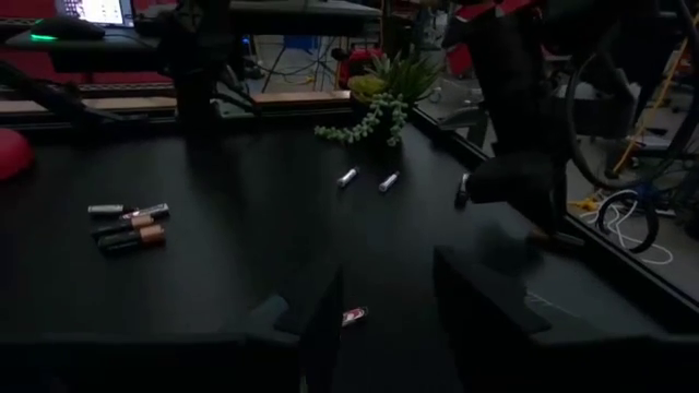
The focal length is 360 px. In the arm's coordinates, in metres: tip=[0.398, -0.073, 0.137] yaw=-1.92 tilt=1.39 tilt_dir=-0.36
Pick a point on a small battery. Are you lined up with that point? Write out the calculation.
Small battery: pixel (354, 317)
Spot straight below the gripper: below the picture
Error right in the picture ≈ -0.002 m
Error up in the picture ≈ 0.094 m
Picture right, in the arm's axes = (cos(yaw), sin(yaw)) = (cos(-1.92), sin(-1.92)) = (-0.342, -0.940)
Picture up, in the arm's axes = (-sin(yaw), cos(yaw)) = (0.940, -0.342)
Move = error right * picture right + error up * picture up = -0.002 * (-0.342, -0.940) + 0.094 * (0.940, -0.342) = (0.089, -0.030) m
Goal = tip + move = (0.398, -0.073) + (0.089, -0.030) = (0.487, -0.103) m
Distance to move = sqrt(0.089^2 + (-0.030)^2) = 0.094 m
Lined up (within 0.02 m)? 0.094 >= 0.02, so no
